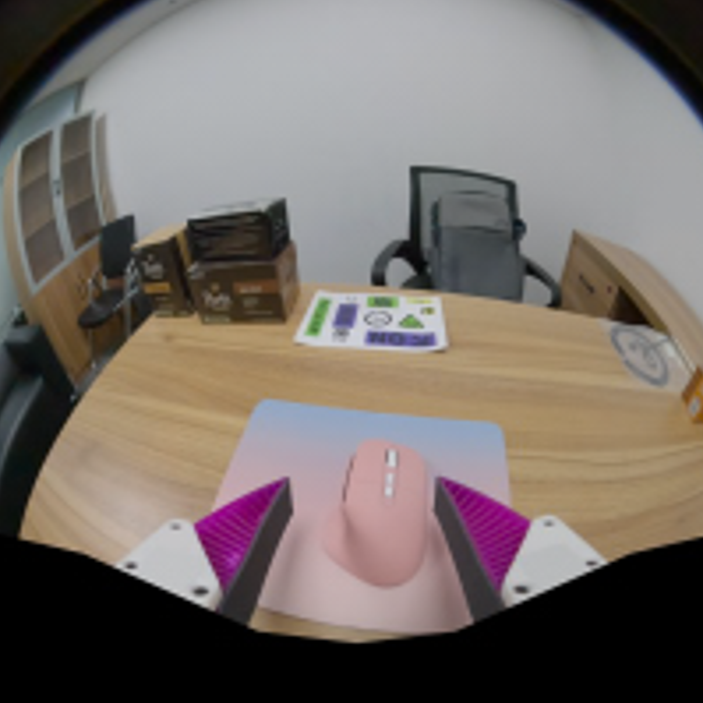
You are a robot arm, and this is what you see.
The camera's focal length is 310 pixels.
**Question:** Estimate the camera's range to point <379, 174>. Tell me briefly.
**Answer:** The camera is separated from point <379, 174> by 133.3cm.

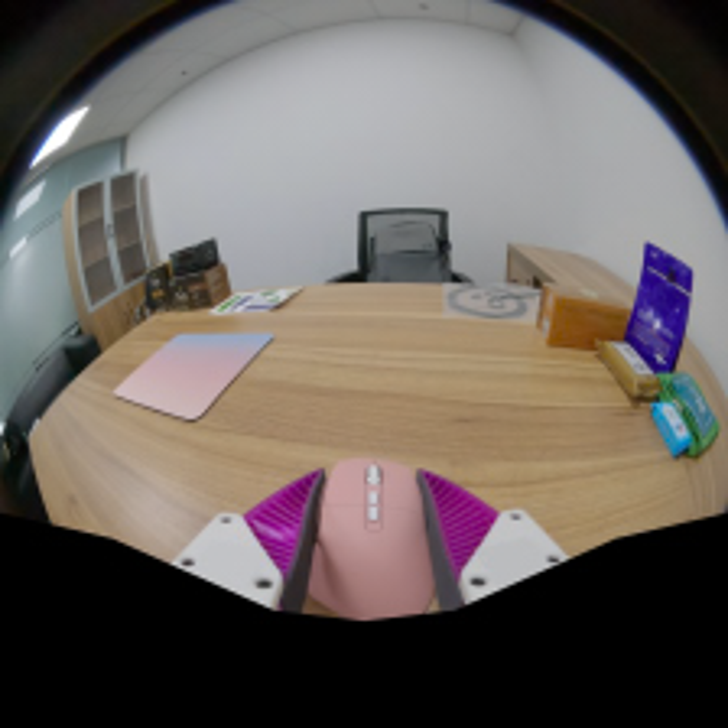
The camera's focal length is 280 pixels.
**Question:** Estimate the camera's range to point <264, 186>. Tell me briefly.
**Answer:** The camera is separated from point <264, 186> by 154.7cm.

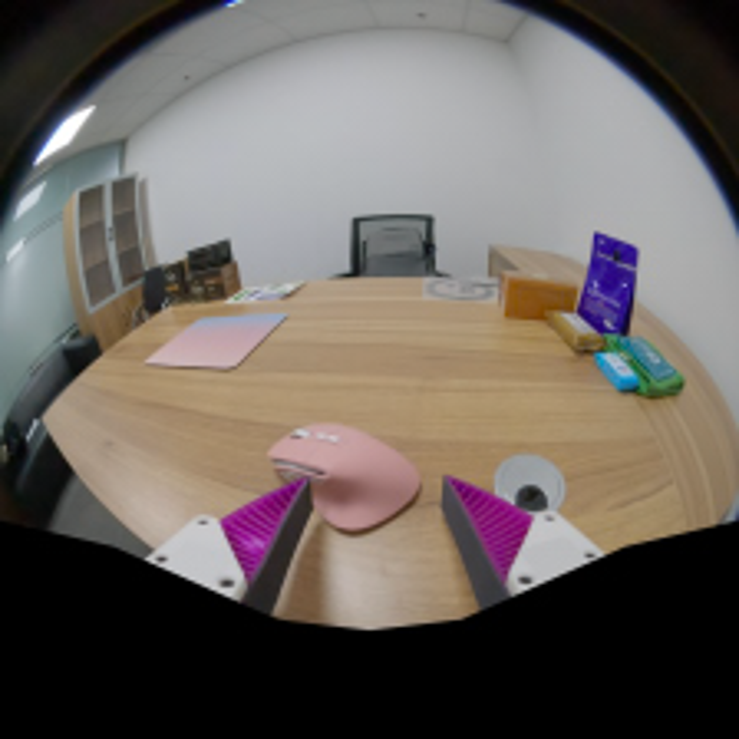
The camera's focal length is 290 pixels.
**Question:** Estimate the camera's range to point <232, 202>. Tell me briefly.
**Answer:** The camera is separated from point <232, 202> by 170.1cm.

